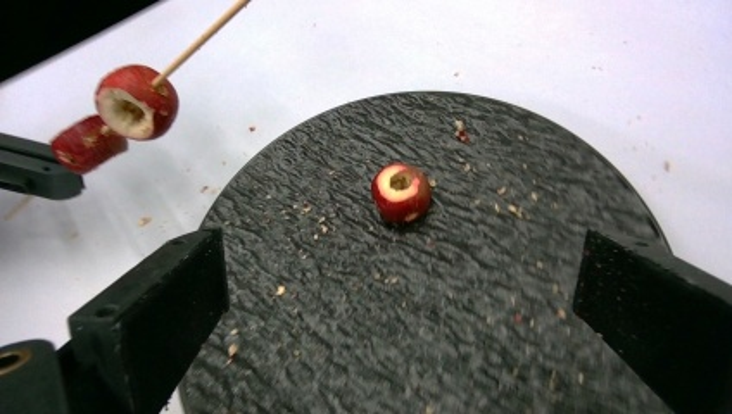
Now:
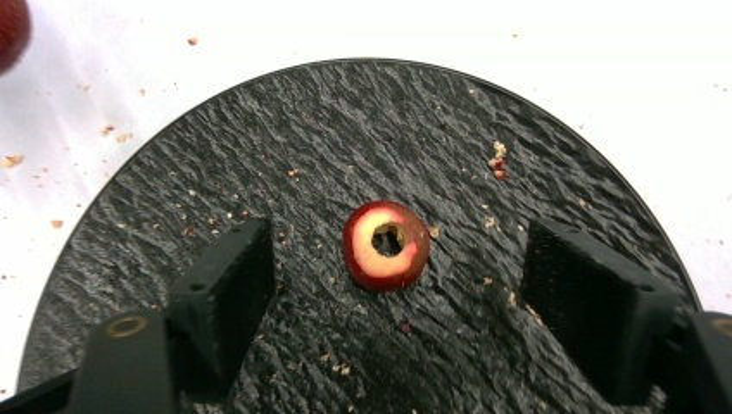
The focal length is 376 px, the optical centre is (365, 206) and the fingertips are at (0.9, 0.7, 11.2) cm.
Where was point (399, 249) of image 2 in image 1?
[409, 186]
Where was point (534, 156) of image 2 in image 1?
[481, 122]
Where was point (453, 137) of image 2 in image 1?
[428, 127]
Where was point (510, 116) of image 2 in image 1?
[460, 105]
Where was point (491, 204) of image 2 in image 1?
[464, 157]
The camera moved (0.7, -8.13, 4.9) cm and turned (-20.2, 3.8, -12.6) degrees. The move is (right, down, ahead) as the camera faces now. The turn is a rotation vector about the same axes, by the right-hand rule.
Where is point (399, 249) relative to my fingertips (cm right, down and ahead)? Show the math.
Match in image 1: (409, 186)
Lens distortion: small
Corrected for the turn = (409, 186) rotated by (20.2, -3.8, 12.6) degrees = (405, 55)
Parallax in y = 55 − 249 = -194 px
Pixels from centre = 55 − 206 = -151 px
Depth = (focal length × move down − pixels from centre × move ahead) ÷ parallax = (376 × (-8.13) − (-151) × 4.9) ÷ (-194) = (-3056.88 − (-739.9)) ÷ (-194) = -2316.98 ÷ (-194) = 11.9 cm
Right of the camera = (x − centre x) × depth ÷ focal length = (399 − 365) × 11.9 ÷ 376 = 1.1 cm
Down from the camera = (y − centre y) × depth ÷ focal length = (249 − 206) × 11.9 ÷ 376 = 1.4 cm
From the fingertips = (right, down, depth) − fingertips = (1.1, 1.4, 11.9) − (0.9, 0.7, 11.2) = (0.2, 0.7, 0.7) cm
Would the fingertips close on that exact spot? maybe
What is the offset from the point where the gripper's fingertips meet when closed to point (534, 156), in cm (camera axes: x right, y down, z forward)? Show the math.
Match in image 1: (481, 122)
Lens distortion: small
Corrected for the turn = (481, 122) rotated by (20.2, -3.8, 12.6) degrees = (502, -1)
Parallax in y = -1 − 156 = -157 px
Pixels from centre = -1 − 206 = -207 px
Depth = (focal length × move down − pixels from centre × move ahead) ÷ parallax = (376 × (-8.13) − (-207) × 4.9) ÷ (-157) = (-3056.88 − (-1014.3)) ÷ (-157) = -2042.58 ÷ (-157) = 13.0 cm
Right of the camera = (x − centre x) × depth ÷ focal length = (534 − 365) × 13.0 ÷ 376 = 5.8 cm
Down from the camera = (y − centre y) × depth ÷ focal length = (156 − 206) × 13.0 ÷ 376 = -1.7 cm
From the fingertips = (right, down, depth) − fingertips = (5.8, -1.7, 13.0) − (0.9, 0.7, 11.2) = (4.9, -2.4, 1.8) cm
Would the fingertips close on that exact spot? no
